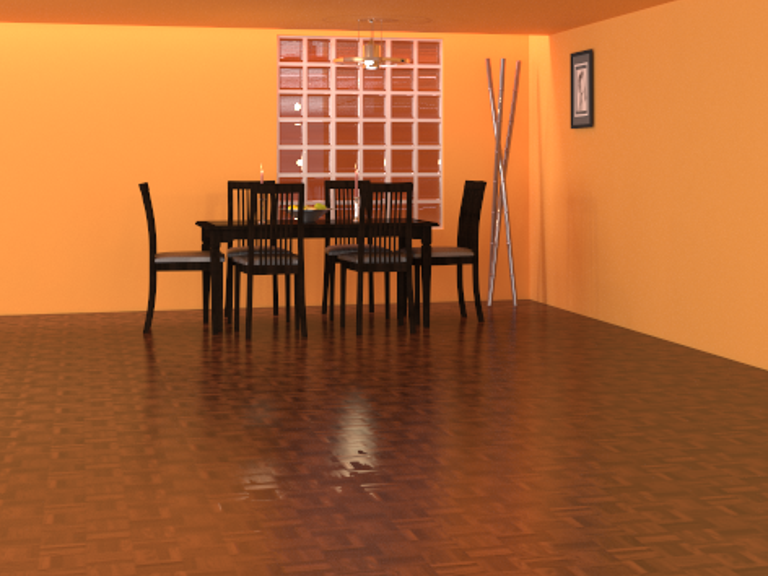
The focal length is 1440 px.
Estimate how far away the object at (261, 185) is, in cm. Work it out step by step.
Endpoints: (261, 162), (261, 222)
True span ≈ 33.4 cm
Span in the image = 222 - 162 = 60 px
Depth = focal length × true span / span in the image = 1440 × 33.4 / 60 = 801.6 cm
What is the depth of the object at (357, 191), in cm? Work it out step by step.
Endpoints: (356, 163), (357, 221)
True span ≈ 32.8 cm
Span in the image = √((357 - 356)² + (221 - 163)²) = 58 px
Depth = focal length × true span / span in the image = 1440 × 32.8 / 58 = 814.3 cm
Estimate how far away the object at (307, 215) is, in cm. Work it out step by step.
Endpoints: (280, 212), (341, 222)
True span ≈ 34.3 cm
Span in the image = √((341 - 280)² + (222 - 212)²) = 62 px
Depth = focal length × true span / span in the image = 1440 × 34.3 / 62 = 796.6 cm
